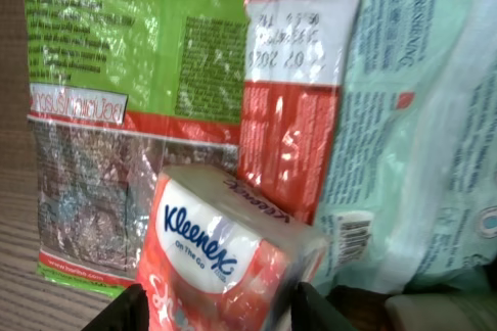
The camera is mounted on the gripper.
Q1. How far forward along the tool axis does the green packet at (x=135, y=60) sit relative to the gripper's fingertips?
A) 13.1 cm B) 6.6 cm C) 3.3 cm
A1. B)

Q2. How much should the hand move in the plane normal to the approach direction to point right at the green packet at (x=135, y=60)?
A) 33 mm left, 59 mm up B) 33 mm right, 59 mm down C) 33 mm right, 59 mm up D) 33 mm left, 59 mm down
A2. A)

